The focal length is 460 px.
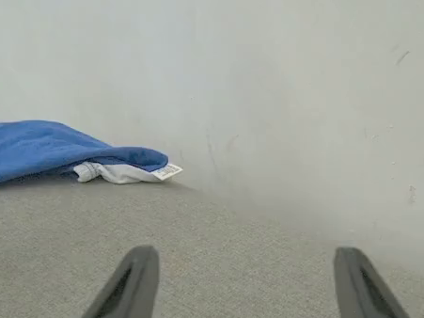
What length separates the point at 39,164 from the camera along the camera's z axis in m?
0.46

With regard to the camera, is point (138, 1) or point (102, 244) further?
point (138, 1)

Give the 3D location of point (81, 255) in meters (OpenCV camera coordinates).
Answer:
(-0.095, 0.070, 0.340)

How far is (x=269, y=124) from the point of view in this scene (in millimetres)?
524

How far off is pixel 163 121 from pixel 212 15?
6.96 inches

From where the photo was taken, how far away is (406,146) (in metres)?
0.42

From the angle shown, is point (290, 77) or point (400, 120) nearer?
point (400, 120)

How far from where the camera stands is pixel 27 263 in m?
0.33

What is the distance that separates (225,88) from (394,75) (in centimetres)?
20.7

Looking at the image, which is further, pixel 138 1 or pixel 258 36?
pixel 138 1

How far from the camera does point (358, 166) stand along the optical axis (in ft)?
1.50

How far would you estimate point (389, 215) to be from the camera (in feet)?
1.47

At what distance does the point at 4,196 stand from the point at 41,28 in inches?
16.70

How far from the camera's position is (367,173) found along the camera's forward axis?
0.46 meters

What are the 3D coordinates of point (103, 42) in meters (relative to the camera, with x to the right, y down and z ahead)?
(-0.149, -0.158, 0.689)

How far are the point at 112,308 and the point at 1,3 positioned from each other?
875 mm

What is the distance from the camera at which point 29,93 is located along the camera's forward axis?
2.958 ft

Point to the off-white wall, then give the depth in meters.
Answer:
(401, 4), 0.384 meters
